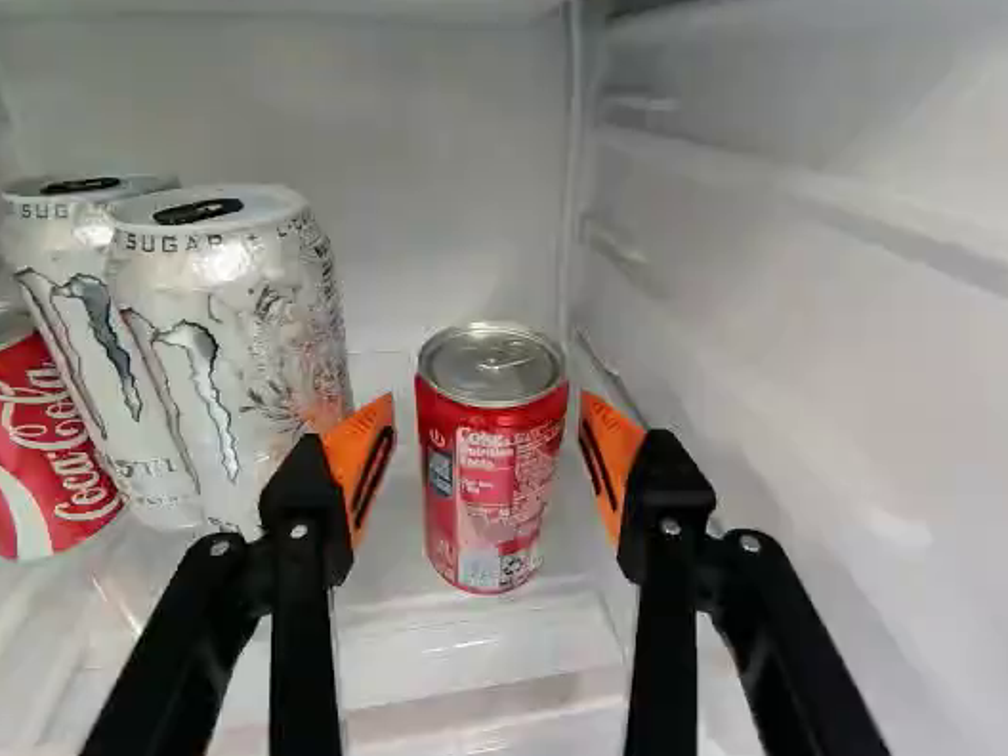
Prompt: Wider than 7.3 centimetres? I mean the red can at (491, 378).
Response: nope

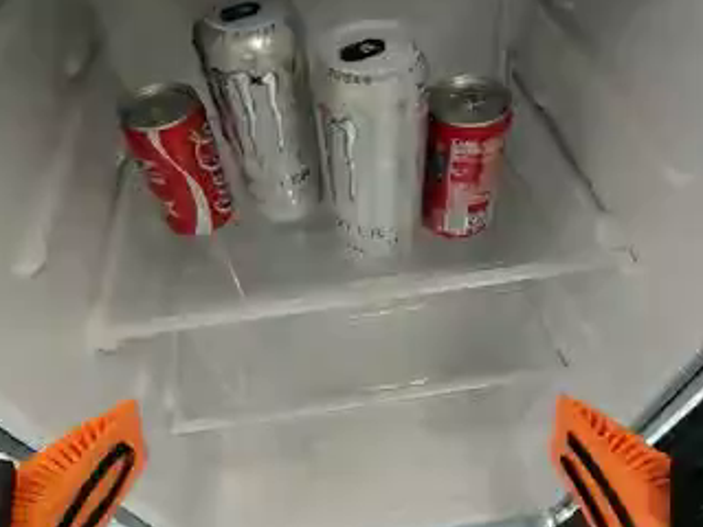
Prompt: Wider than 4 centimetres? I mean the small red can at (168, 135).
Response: yep

